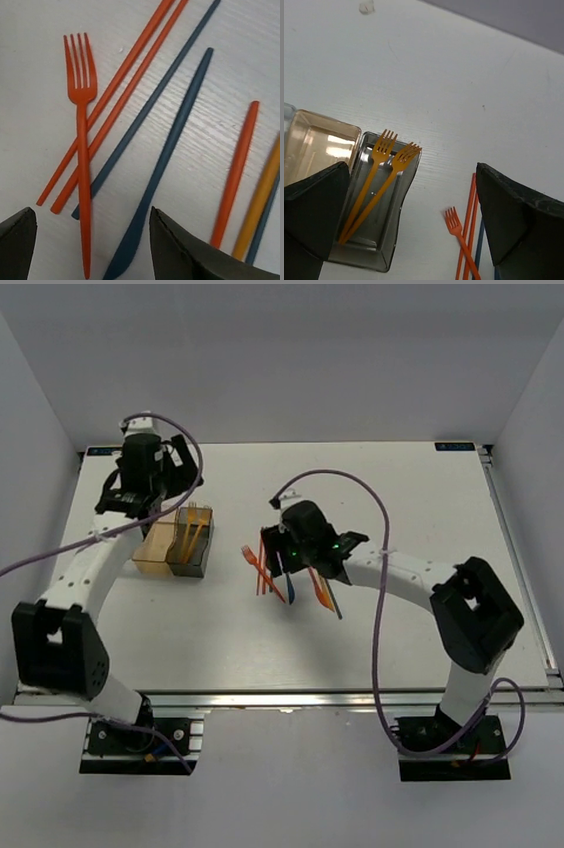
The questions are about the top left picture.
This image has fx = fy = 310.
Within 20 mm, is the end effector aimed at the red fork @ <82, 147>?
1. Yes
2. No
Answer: 2.
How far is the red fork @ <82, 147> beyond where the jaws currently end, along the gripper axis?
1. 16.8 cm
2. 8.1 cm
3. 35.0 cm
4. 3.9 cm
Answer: 2.
